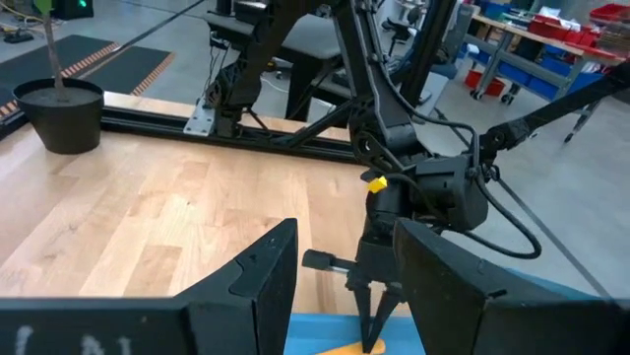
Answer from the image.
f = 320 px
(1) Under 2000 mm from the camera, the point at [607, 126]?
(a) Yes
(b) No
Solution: b
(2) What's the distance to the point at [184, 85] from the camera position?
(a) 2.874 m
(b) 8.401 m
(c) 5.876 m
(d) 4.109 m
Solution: a
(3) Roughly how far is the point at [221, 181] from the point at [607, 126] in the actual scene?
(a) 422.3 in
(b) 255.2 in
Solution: b
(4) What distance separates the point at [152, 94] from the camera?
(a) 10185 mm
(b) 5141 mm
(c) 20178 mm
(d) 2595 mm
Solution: d
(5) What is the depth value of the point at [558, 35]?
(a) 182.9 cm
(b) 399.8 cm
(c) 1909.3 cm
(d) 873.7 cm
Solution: b
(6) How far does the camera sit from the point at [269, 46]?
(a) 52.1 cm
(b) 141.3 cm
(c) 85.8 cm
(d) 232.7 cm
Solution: a
